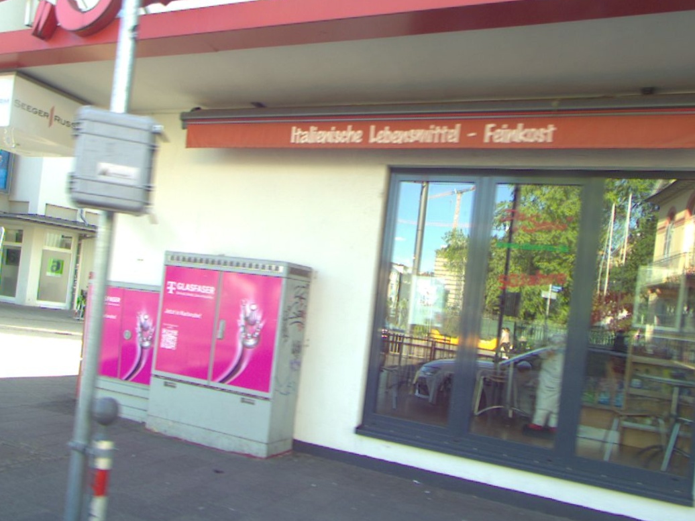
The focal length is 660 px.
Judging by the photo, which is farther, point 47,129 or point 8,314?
point 8,314

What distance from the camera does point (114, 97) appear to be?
2.41m

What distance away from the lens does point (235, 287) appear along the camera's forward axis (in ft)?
20.0

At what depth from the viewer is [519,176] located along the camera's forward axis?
5.79 metres

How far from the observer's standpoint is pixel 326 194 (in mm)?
6367

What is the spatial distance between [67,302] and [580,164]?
23.8m

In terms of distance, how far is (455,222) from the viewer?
52.4 feet

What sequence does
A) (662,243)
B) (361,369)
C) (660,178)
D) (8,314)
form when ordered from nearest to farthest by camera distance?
(660,178) → (361,369) → (662,243) → (8,314)

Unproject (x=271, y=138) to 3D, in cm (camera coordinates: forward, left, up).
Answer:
(627, 73, 110)

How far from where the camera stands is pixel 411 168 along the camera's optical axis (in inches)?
241

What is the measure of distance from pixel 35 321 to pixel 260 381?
17.7 m

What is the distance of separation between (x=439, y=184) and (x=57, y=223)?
2071 cm

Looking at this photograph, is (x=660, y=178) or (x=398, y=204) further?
(x=398, y=204)

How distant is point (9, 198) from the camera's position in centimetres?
2528

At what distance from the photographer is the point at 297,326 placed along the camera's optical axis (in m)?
6.23

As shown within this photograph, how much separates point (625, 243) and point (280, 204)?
404 inches

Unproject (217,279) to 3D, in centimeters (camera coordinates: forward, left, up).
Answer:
(616, 124, -18)

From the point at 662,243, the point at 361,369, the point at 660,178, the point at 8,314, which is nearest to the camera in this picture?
the point at 660,178

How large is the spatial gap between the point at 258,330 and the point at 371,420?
129cm

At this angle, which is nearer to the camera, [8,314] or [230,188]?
[230,188]

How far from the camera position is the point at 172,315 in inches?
250

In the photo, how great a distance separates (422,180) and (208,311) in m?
2.29

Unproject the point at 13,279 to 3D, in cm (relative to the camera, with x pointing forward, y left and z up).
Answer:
(2508, 1315, -70)
